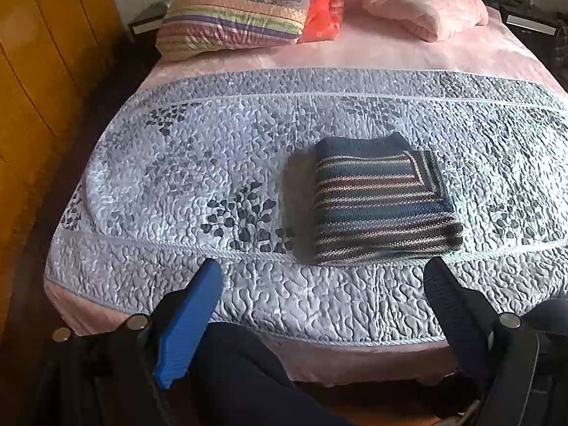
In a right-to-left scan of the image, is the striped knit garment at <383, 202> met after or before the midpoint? Before
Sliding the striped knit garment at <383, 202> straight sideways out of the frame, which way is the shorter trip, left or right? Right
